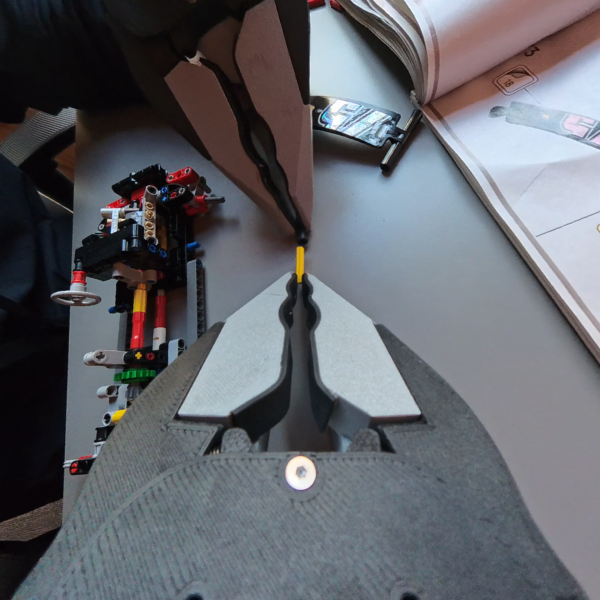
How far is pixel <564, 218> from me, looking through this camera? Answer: approx. 0.117 m
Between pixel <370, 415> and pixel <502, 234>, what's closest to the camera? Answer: pixel <370, 415>
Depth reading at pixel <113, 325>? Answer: approx. 0.207 m
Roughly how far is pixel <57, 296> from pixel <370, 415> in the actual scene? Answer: approx. 0.185 m
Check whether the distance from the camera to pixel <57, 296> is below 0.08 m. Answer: nope
